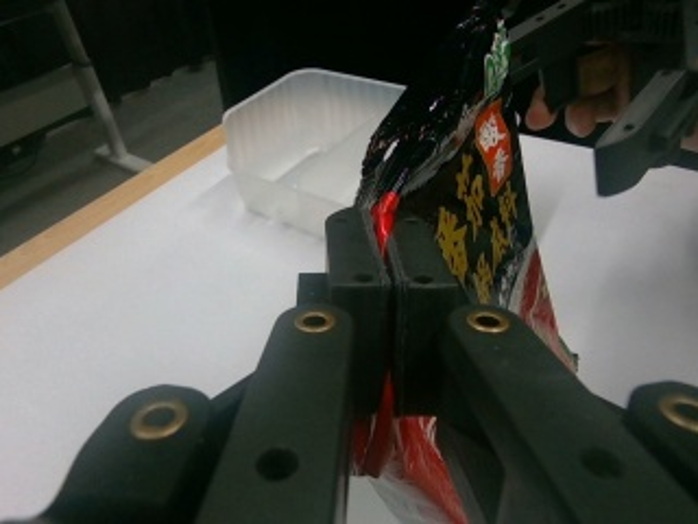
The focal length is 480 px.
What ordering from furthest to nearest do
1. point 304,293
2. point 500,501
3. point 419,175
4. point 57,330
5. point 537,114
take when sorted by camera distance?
point 57,330 > point 537,114 > point 419,175 > point 304,293 > point 500,501

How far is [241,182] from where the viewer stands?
437 millimetres

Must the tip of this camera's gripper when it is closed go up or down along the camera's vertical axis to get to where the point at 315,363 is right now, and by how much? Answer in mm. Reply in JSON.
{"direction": "down", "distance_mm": 19}

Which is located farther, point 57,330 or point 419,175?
point 57,330

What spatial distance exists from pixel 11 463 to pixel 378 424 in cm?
30.2

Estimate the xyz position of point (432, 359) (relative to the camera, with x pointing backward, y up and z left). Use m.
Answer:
(-0.086, -0.018, -0.015)

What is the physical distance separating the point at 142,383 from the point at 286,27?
118.0 cm

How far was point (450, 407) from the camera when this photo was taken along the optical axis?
0.265 feet

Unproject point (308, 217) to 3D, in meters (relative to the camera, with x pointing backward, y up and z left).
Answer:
(-0.417, 0.039, 0.036)

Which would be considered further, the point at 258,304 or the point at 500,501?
the point at 258,304

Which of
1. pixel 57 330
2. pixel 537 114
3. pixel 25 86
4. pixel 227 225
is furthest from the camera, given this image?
pixel 25 86

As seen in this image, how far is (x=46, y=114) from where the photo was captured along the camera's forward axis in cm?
168.3

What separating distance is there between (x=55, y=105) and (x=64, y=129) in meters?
0.53

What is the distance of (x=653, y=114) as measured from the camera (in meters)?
0.15

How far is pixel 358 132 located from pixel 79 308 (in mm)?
312

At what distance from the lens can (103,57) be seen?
2047 millimetres

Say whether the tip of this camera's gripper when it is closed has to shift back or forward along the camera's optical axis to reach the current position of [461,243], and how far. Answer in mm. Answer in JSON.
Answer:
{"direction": "forward", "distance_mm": 39}

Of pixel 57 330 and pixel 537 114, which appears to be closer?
pixel 537 114

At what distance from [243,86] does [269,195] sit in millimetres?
1226

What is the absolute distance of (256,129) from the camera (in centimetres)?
45.8

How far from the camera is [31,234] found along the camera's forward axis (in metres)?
1.58

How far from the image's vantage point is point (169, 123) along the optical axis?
2148mm

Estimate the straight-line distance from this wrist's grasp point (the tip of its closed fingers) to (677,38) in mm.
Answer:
165

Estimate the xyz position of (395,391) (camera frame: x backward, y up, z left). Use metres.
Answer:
(-0.089, -0.024, -0.009)

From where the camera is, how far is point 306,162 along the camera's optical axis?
1.709ft

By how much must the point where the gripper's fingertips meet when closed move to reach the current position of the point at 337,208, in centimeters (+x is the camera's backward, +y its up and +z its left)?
(-27.8, 3.9, 1.3)

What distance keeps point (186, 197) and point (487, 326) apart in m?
0.47
